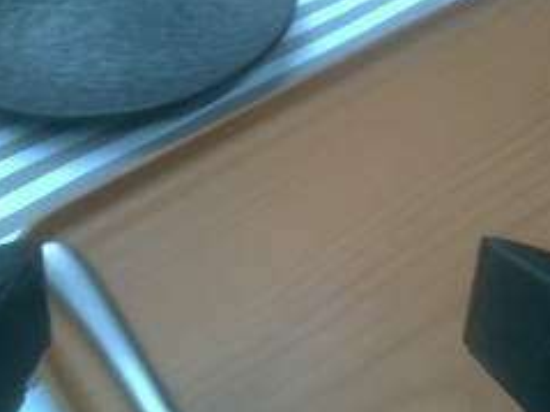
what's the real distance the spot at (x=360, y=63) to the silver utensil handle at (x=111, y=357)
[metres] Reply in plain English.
Estimated: 0.192 m.
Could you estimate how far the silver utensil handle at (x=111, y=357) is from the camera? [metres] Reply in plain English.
That's 0.161 m.
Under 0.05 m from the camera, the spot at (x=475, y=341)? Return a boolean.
False
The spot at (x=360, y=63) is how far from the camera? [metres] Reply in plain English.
0.270 m or so.
